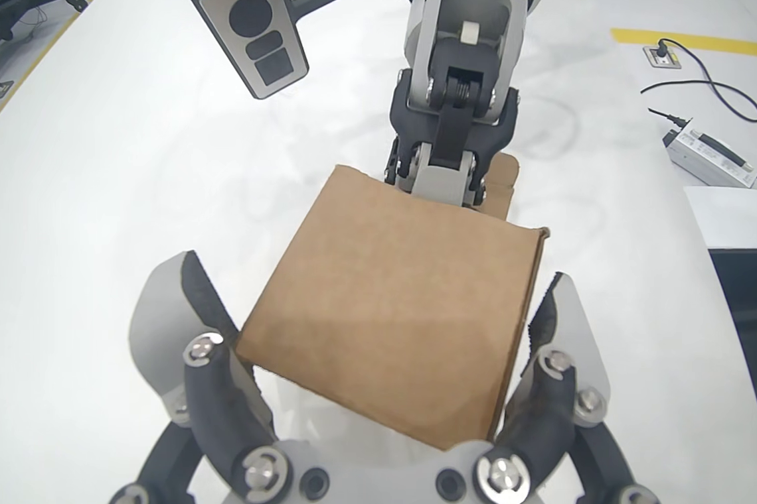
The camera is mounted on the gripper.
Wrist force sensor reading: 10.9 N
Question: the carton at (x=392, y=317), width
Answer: ~82 mm

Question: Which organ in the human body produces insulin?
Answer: The pancreas

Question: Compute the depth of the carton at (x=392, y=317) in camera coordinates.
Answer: ~99 mm

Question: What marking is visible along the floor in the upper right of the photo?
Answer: A yellow stripe is visible there.

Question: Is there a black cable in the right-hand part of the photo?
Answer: Yes, a black cable is visible in the right-hand part of the photo.

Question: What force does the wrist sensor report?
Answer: 10.9 N

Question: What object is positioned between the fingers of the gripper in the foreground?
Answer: A brown cardboard box

